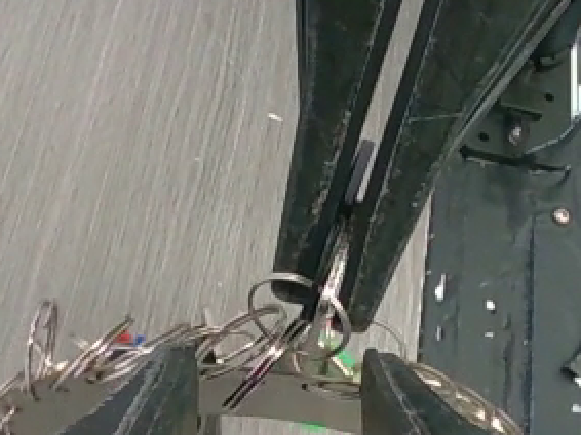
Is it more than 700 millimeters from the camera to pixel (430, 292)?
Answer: nope
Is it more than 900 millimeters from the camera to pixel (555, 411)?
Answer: nope
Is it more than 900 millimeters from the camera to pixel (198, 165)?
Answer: nope
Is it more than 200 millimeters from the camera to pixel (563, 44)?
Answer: yep
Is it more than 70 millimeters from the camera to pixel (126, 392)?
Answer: yep
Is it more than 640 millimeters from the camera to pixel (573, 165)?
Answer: nope
